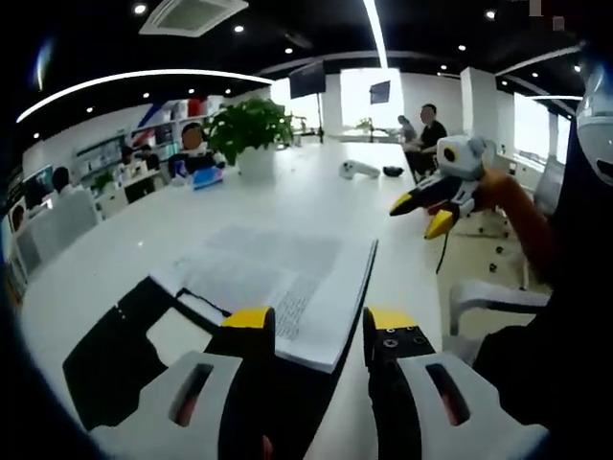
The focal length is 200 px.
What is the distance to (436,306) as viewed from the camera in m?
0.183

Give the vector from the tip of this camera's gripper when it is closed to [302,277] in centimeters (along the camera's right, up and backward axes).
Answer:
(-1.3, -1.1, -10.8)

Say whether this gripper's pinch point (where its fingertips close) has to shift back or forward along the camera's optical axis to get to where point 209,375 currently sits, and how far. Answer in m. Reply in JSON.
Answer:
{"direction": "back", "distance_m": 0.075}

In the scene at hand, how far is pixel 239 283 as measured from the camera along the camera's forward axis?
22.6 cm

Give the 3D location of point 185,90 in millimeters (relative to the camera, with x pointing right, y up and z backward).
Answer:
(-3619, 3736, -3825)

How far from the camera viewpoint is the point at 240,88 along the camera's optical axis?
16.687 feet

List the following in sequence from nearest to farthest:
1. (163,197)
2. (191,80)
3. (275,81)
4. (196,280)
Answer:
(196,280)
(163,197)
(191,80)
(275,81)

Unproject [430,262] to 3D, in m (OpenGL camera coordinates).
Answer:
(0.162, -0.052, -0.250)

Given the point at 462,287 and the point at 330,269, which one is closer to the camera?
the point at 330,269

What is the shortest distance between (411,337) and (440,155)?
307mm

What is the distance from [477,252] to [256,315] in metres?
1.914

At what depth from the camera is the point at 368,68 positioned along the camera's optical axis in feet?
13.036

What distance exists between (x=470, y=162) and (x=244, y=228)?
39.8cm

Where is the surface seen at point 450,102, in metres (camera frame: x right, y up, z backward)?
(3.558, 3.237, -3.713)

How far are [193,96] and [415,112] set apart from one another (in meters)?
6.089

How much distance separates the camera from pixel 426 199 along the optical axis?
0.300 meters

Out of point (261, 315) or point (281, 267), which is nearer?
point (261, 315)

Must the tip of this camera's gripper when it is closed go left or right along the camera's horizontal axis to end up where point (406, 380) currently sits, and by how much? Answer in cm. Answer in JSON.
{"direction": "right", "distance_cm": 3.1}

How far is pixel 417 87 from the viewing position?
389.9 centimetres

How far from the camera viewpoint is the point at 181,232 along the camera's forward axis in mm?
383

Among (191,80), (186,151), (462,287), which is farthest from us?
(191,80)

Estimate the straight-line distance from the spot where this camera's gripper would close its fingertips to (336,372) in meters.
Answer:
0.076

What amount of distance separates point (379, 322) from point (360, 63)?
5805mm

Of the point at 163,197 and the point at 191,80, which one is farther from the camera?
the point at 191,80

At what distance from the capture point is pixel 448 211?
9.22 inches

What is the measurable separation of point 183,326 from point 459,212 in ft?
1.250

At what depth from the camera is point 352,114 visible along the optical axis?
453.9cm
